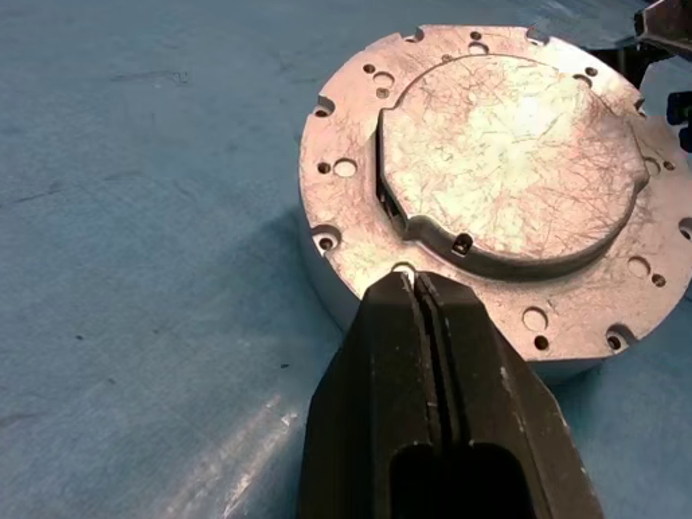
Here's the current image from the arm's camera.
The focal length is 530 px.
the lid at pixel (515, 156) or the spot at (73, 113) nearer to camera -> The lid at pixel (515, 156).
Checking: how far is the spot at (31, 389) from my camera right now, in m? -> 0.099 meters.
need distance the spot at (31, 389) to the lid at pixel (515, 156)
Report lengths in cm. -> 11.2 centimeters.
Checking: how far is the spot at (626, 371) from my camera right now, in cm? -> 14.2 centimeters.
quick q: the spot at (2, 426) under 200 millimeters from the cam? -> Yes.
